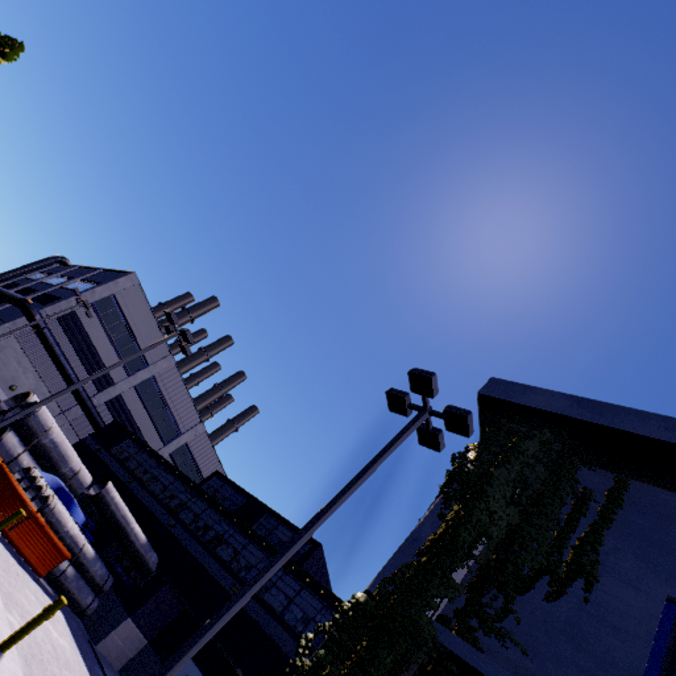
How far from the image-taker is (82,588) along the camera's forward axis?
1720cm

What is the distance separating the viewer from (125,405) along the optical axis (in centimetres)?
3621

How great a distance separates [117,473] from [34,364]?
38.7 feet

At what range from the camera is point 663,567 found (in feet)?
22.3

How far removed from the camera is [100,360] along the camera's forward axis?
34.2 meters

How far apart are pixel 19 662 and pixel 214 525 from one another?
1399cm

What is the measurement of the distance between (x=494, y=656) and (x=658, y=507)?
4.14 metres

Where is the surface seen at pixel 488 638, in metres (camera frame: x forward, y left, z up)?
(6.29, -2.26, -4.58)

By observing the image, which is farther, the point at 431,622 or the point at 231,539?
the point at 231,539

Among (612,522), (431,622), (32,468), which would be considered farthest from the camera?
(32,468)

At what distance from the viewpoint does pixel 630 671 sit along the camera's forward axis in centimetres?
566

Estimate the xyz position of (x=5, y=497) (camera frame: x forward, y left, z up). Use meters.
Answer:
(14.31, 12.06, -5.80)

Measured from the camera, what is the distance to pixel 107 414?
35.1 metres

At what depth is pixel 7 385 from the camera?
1167 inches

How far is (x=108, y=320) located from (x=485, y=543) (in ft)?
115

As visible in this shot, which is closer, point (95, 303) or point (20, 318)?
point (20, 318)

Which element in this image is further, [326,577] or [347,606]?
[326,577]

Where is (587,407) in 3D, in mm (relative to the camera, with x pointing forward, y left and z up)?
(8759, -4999, -1442)

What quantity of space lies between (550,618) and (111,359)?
3638 cm

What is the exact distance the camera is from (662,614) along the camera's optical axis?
246 inches

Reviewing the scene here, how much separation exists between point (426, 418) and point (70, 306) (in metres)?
31.5

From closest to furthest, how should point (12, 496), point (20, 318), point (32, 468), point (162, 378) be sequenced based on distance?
point (12, 496), point (32, 468), point (20, 318), point (162, 378)

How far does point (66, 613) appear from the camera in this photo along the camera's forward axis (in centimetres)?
1574
